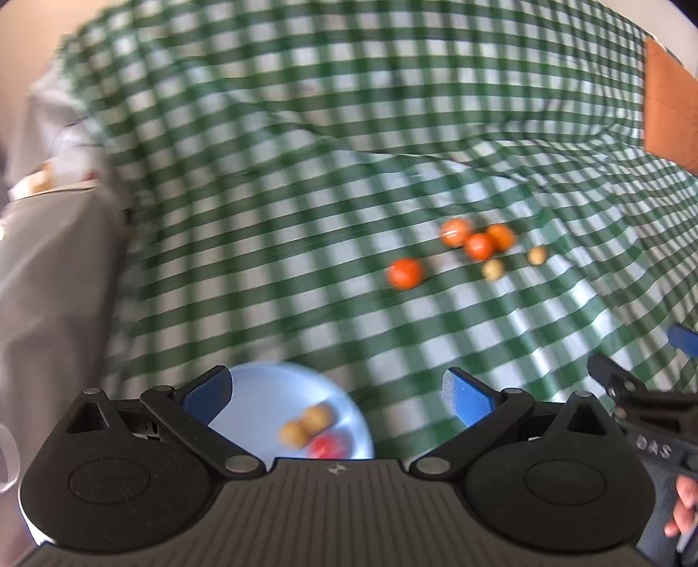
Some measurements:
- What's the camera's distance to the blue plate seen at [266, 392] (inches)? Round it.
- Approximately 12 in.
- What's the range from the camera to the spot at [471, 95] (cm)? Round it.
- It's 50 cm away.
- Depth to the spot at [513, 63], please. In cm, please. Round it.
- Close to 46 cm.
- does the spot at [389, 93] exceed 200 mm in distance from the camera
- yes
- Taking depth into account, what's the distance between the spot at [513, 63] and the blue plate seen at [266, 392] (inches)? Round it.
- approx 28 in
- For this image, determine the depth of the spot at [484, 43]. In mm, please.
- The camera is 440 mm from the spot at [484, 43].
